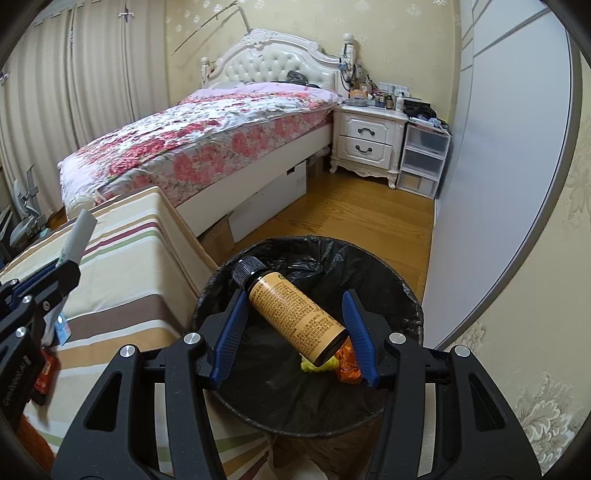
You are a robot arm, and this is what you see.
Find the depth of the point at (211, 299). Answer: 27.6 centimetres.
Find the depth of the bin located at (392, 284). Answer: 28.4 centimetres.
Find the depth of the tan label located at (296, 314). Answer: 10.2 centimetres.
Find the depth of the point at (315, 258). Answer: 33.5 centimetres.
